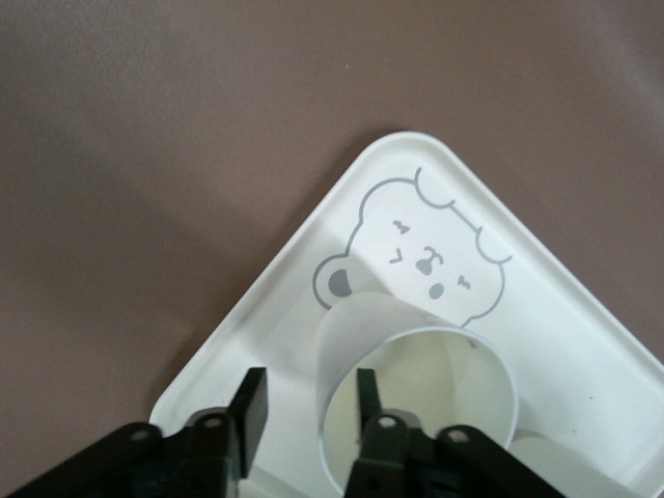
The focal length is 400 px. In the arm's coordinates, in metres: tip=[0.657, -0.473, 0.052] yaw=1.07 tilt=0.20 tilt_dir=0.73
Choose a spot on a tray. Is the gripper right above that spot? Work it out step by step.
Tray: pixel (409, 204)
Spot straight below the gripper: (310, 405)
Gap right in the image ~ 0.062 m
Gap up in the image ~ 0.078 m
Image right, in the arm's axes = (cos(yaw), sin(yaw)) = (cos(1.07), sin(1.07)) = (0.480, 0.877)
Image up, in the arm's axes = (-sin(yaw), cos(yaw)) = (-0.877, 0.480)
Move = gap right * image right + gap up * image up = 0.062 * (0.480, 0.877) + 0.078 * (-0.877, 0.480) = (-0.039, 0.092) m
New position = tip + move = (0.657, -0.473) + (-0.039, 0.092) = (0.618, -0.381) m
Distance to move = sqrt((-0.039)**2 + 0.092**2) = 0.100 m
Lined up (within 0.02 m)? 0.100 >= 0.02, so no
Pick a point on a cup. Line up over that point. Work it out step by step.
Cup: pixel (441, 372)
Spot straight below the gripper: (310, 405)
Gap right in the image ~ 0.071 m
Gap up in the image ~ -0.007 m, ignoring height (the point only appears above the landing spot because of the viewpoint)
Image right, in the arm's axes = (cos(yaw), sin(yaw)) = (cos(1.07), sin(1.07)) = (0.480, 0.877)
Image up, in the arm's axes = (-sin(yaw), cos(yaw)) = (-0.877, 0.480)
Move = gap right * image right + gap up * image up = 0.071 * (0.480, 0.877) + (-0.007) * (-0.877, 0.480) = (0.040, 0.059) m
New position = tip + move = (0.657, -0.473) + (0.040, 0.059) = (0.697, -0.414) m
Distance to move = sqrt(0.040**2 + 0.059**2) = 0.071 m
Already lined up (within 0.02 m)? 0.071 >= 0.02, so no
